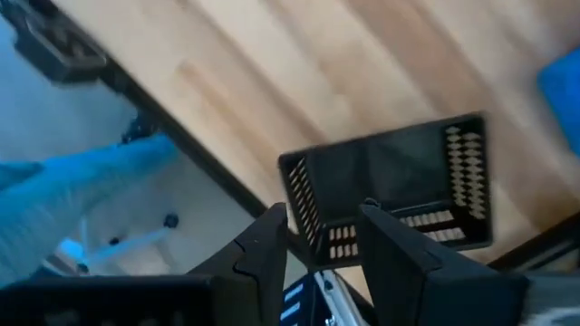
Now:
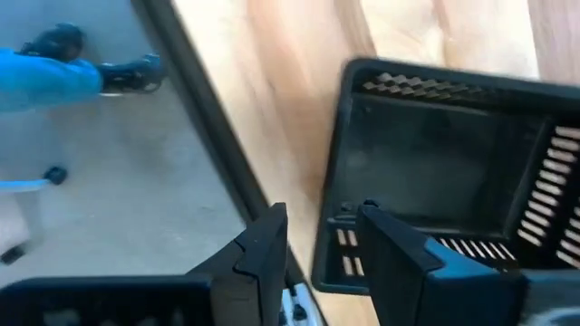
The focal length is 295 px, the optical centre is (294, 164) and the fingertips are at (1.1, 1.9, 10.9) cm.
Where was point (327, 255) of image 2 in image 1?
[320, 248]
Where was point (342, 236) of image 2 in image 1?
[332, 234]
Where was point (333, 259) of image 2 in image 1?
[323, 250]
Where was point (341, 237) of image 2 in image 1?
[331, 235]
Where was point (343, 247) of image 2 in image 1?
[331, 241]
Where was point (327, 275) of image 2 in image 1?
[317, 261]
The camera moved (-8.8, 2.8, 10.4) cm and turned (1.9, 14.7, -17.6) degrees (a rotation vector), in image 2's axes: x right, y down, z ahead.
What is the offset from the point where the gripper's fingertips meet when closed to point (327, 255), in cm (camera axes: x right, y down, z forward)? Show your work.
Match in image 1: (320, 248)
Lens distortion: small
Corrected for the turn = (320, 248) rotated by (-1.9, -14.7, 17.6) degrees = (216, 253)
Disparity in x = 216 - 327 = -111 px
Pixels from centre = 216 - 294 = -78 px
Depth = (focal length × move right - pixels from centre × move ahead) / disparity = (295 × (-8.8) - (-78) × 10.4) / (-111) = (-2596 - (-811.2)) / (-111) = -1784.8 / (-111) = 16.1 cm
Right of the camera = (x - centre x) × depth / focal length = (327 - 294) × 16.1 / 295 = 1.8 cm
Down from the camera = (y - centre y) × depth / focal length = (255 - 164) × 16.1 / 295 = 5.0 cm
From the fingertips = (right, down, depth) - fingertips = (1.8, 5.0, 16.1) - (1.1, 1.9, 10.9) = (0.7, 3.1, 5.2) cm
If I closed now, would that point be between the fingertips? no
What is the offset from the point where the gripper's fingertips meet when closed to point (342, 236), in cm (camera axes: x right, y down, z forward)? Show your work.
Match in image 1: (332, 234)
Lens distortion: small
Corrected for the turn = (332, 234) rotated by (-1.9, -14.7, 17.6) degrees = (232, 242)
Disparity in x = 232 - 342 = -110 px
Pixels from centre = 232 - 294 = -62 px
Depth = (focal length × move right - pixels from centre × move ahead) / disparity = (295 × (-8.8) - (-62) × 10.4) / (-110) = (-2596 - (-644.8)) / (-110) = -1951.2 / (-110) = 17.7 cm
Right of the camera = (x - centre x) × depth / focal length = (342 - 294) × 17.7 / 295 = 2.9 cm
Down from the camera = (y - centre y) × depth / focal length = (236 - 164) × 17.7 / 295 = 4.3 cm
From the fingertips = (right, down, depth) - fingertips = (2.9, 4.3, 17.7) - (1.1, 1.9, 10.9) = (1.8, 2.4, 6.8) cm
If I closed now, would that point be between the fingertips? no
